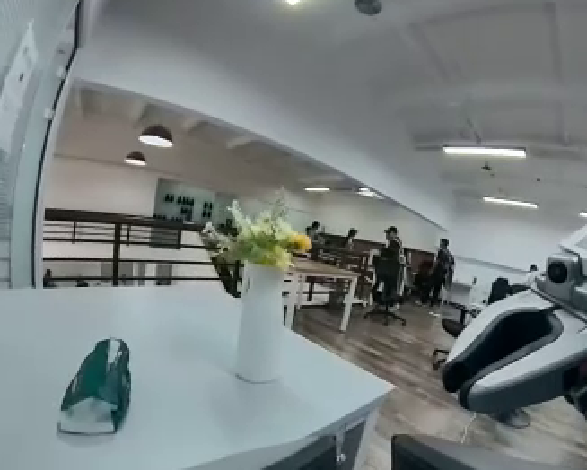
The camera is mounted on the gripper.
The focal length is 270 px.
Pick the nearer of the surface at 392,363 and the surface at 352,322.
The surface at 392,363 is nearer.

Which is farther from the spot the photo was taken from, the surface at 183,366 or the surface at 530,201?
The surface at 530,201 is the farther one.

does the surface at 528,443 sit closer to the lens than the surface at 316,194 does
yes

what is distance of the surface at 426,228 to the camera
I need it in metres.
5.43 m or so.

